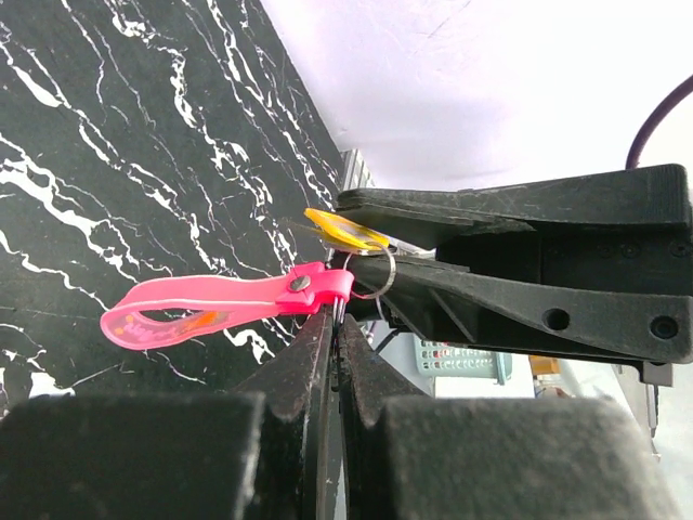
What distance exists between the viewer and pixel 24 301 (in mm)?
223

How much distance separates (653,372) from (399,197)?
4.37 inches

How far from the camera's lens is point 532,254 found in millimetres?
178

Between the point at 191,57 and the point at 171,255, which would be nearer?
the point at 171,255

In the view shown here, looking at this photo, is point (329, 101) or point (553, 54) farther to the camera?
point (329, 101)

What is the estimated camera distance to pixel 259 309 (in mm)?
148

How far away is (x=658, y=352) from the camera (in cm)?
13.8

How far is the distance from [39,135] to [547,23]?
1.850 feet

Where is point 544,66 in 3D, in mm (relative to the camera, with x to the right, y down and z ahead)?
(277, -265, 567)

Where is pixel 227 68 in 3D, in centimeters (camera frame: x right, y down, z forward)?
(-11.3, -19.7, 42.9)

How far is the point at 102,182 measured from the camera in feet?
0.907

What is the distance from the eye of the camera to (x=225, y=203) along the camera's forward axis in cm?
39.1

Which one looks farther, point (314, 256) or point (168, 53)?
point (314, 256)

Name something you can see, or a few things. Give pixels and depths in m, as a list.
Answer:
- key (344, 230): 0.157 m

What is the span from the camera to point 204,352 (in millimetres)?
337

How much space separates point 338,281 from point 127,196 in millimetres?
216

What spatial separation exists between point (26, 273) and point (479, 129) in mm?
621

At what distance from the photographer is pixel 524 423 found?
0.106ft
